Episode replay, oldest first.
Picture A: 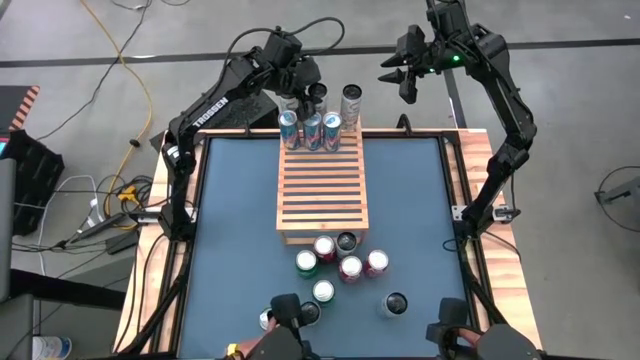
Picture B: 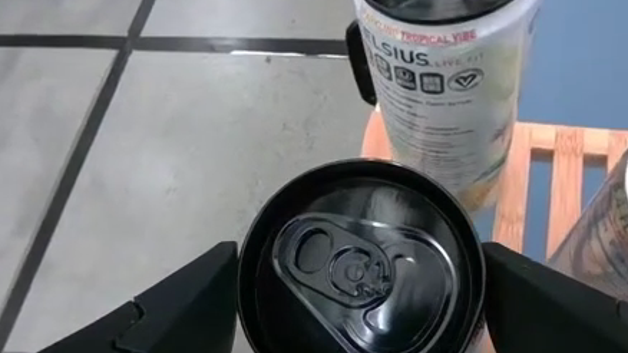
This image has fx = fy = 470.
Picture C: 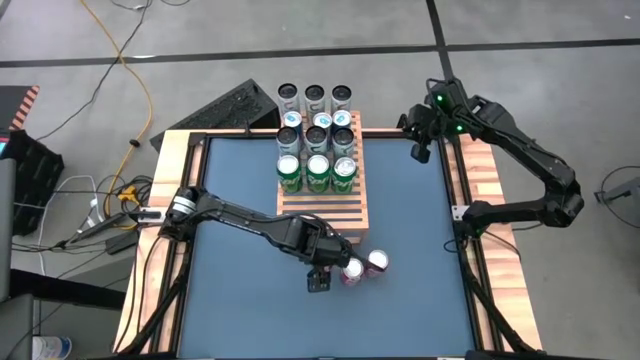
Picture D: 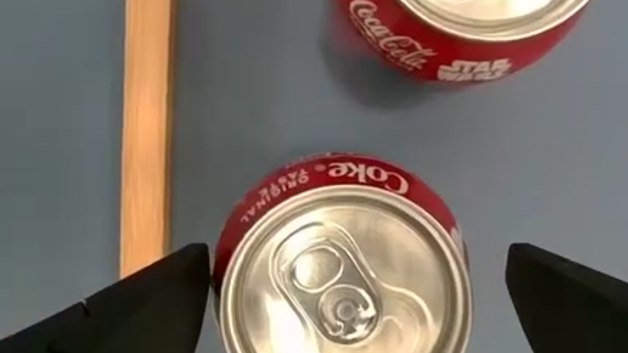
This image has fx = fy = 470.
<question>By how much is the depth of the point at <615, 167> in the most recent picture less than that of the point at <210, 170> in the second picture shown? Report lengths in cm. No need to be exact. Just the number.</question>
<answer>130</answer>
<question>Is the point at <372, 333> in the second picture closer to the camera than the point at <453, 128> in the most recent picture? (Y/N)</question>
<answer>Y</answer>
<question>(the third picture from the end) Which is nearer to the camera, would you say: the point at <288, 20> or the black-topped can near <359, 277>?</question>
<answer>black-topped can near <359, 277></answer>
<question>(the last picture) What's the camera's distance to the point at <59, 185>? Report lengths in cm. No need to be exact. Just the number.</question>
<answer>22</answer>
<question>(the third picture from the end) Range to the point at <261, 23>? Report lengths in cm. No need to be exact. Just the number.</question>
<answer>174</answer>
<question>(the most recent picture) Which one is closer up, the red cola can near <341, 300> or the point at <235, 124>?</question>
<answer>red cola can near <341, 300></answer>
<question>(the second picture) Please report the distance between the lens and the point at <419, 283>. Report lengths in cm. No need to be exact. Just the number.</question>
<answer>10</answer>
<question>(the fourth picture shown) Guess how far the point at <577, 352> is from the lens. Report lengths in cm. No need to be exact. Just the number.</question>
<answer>8</answer>
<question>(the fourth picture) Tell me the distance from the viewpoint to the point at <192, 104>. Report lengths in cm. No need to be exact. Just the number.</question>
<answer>22</answer>
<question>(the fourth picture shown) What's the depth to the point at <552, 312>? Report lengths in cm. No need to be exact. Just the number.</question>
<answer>9</answer>
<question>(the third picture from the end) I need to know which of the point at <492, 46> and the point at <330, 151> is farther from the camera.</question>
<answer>point at <330, 151></answer>
